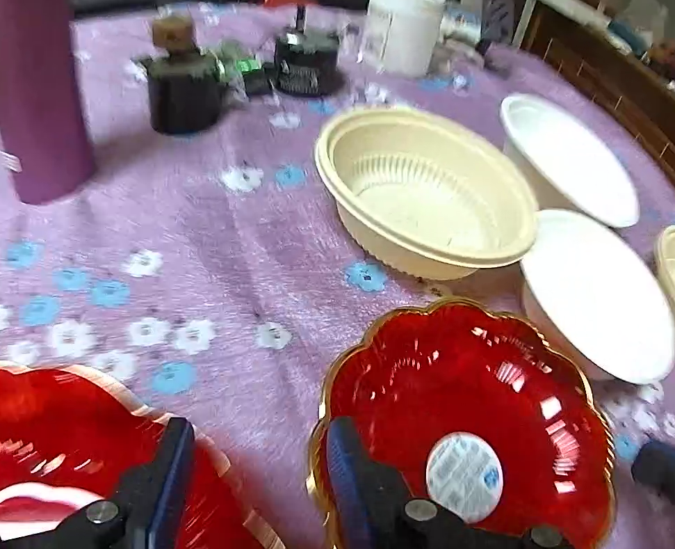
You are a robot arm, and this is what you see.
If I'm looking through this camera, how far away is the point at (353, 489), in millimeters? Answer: 85 mm.
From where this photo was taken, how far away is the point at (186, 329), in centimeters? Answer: 20.4 cm.
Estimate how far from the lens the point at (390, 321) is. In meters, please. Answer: 0.192 m.
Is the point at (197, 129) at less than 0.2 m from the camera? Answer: Nope.
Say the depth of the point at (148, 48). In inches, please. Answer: 16.2 in.
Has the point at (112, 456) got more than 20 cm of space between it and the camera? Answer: Nope.
